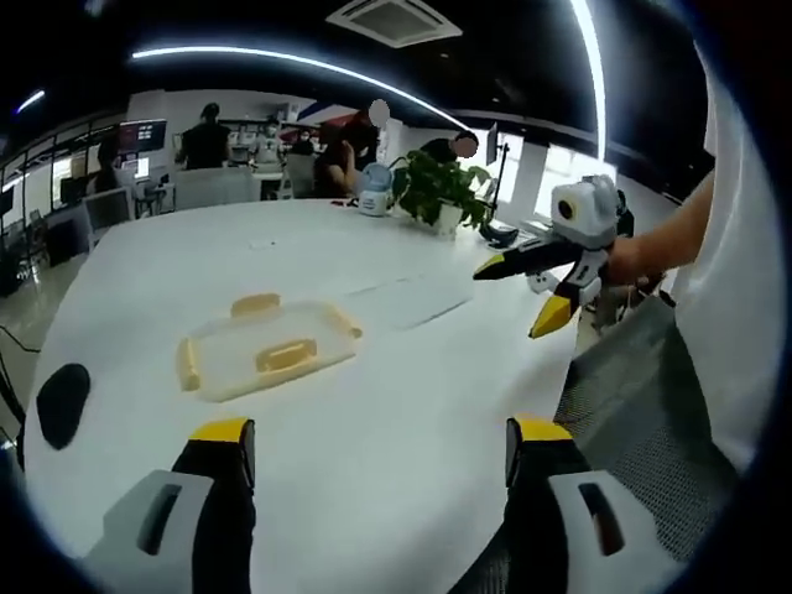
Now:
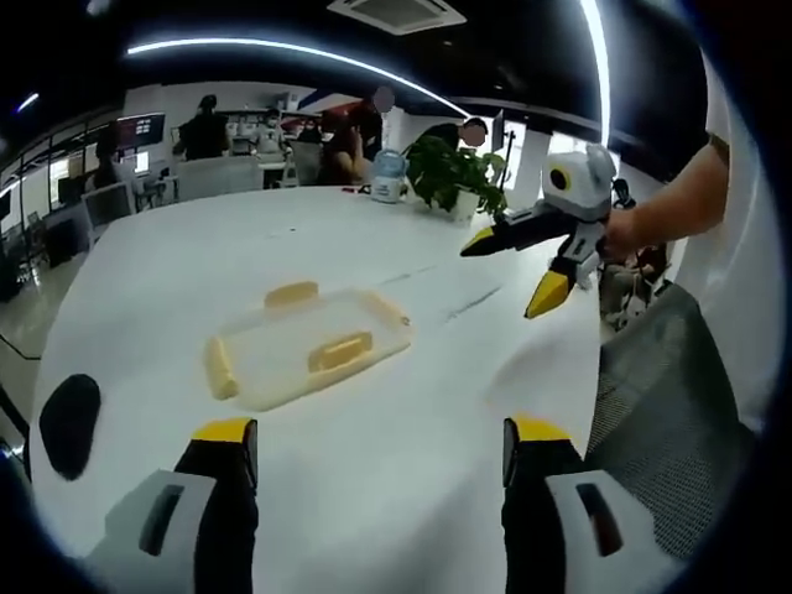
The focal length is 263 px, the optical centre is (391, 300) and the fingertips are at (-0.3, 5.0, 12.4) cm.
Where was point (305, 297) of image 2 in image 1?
[266, 307]
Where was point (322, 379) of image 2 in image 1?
[271, 378]
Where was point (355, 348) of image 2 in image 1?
[299, 353]
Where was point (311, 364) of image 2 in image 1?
[258, 364]
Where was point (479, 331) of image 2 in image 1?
[435, 343]
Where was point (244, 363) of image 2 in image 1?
[208, 362]
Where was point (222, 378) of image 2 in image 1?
[187, 372]
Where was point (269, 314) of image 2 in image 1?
[233, 322]
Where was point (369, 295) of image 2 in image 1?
[327, 307]
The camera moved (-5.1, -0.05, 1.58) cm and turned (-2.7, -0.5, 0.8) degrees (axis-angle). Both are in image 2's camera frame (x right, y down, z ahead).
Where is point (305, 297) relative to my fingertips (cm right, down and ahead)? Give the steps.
In image 1: (266, 307)
Lens distortion: too large to triangulate
Estimated depth: about 26.7 cm
Right of the camera: about -9.1 cm
Down from the camera: about -0.3 cm
Offset = (right, down, depth) - fingertips = (-9.1, -0.3, 26.7) - (-0.3, 5.0, 12.4) = (-8.8, -5.3, 14.3) cm
Is that point where the fingertips would close? no
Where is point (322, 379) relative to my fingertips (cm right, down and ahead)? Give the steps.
In image 1: (271, 378)
Lens distortion: too large to triangulate
Estimated depth: about 19.4 cm
Right of the camera: about -5.4 cm
Down from the camera: about 6.1 cm
Offset = (right, down, depth) - fingertips = (-5.4, 6.1, 19.4) - (-0.3, 5.0, 12.4) = (-5.1, 1.1, 7.0) cm
Is that point where the fingertips would close? no
